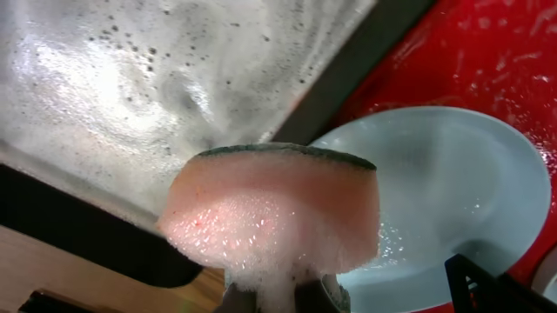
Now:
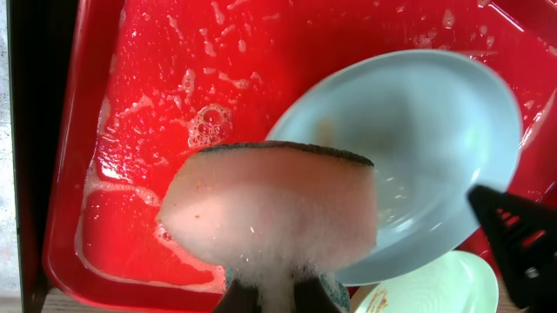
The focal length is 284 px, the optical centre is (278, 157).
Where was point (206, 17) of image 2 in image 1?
[490, 60]
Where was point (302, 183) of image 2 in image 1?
moved
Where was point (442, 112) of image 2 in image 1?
out of view
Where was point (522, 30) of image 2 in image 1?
out of view
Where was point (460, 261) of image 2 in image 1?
out of view
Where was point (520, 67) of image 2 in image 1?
out of view
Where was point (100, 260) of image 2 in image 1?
hidden
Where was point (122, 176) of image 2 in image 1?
hidden
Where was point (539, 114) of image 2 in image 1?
out of view
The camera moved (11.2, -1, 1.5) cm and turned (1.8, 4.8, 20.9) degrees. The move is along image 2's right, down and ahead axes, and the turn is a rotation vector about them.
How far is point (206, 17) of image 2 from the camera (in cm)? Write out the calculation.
Same point in image 1: (490, 60)
Lens distortion: small
Without the rotation = (490, 60) rotated by (-1.8, -4.8, -20.9) degrees = (410, 14)
Disparity in x = 410 - 206 = 204 px
Pixels from centre = 410 - 278 = 132 px
Depth = (focal length * move right - pixels from centre * move ahead) / disparity = (284 * 11.2 - 132 * 1.5) / 204 = (3180.8 - 198) / 204 = 2982.8 / 204 = 14.6 cm
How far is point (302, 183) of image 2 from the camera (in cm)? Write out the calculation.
Same point in image 1: it moved, so can't triangulate
Depth by eye ≈ 7.3 cm
